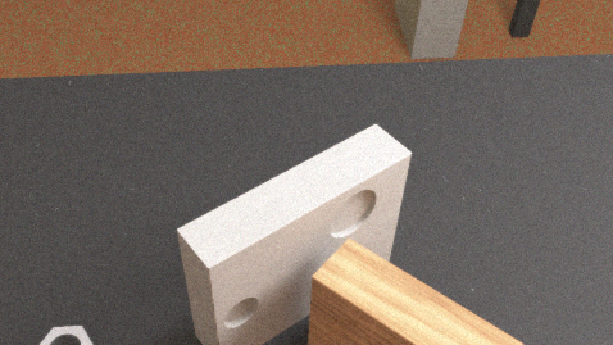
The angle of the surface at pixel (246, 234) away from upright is 90 degrees.
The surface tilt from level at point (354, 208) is 90 degrees.
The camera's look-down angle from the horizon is 46 degrees.
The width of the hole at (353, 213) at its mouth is 3.7 centimeters.
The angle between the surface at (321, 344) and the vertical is 0 degrees.
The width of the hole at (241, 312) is 2.5 centimeters.
